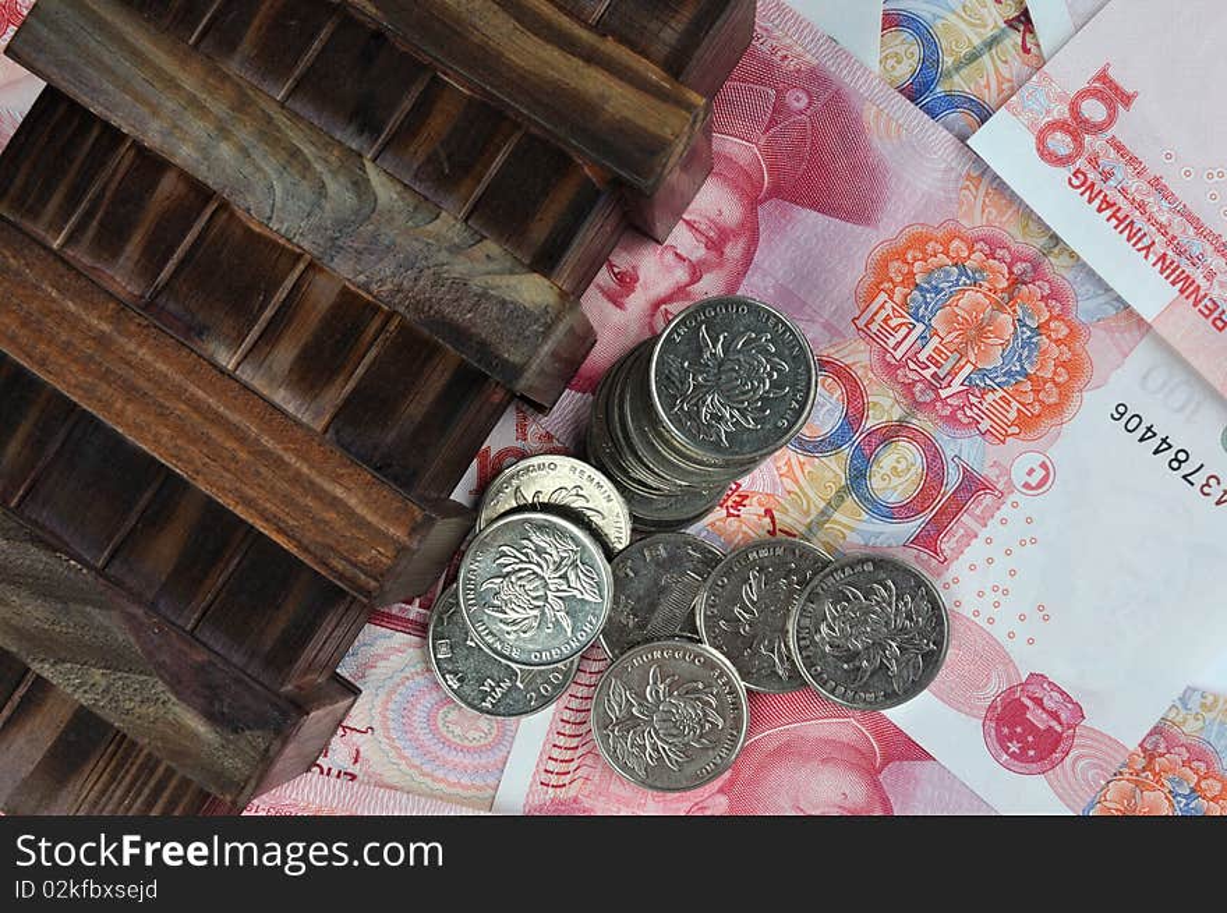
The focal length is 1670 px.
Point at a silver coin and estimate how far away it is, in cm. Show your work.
Pixel: (732, 378)
Edge pixels: (653, 351), (812, 406)
Size in the image = √((812 - 653)² + (406 - 351)²) = 168 px
Physical size ≈ 2.5 cm
Distance from the camera = focal length · physical size / size in the image = 1670 · 2.5 / 168 = 24.9 cm
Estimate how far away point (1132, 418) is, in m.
0.27
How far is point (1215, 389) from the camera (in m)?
0.27
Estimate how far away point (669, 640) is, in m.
0.26
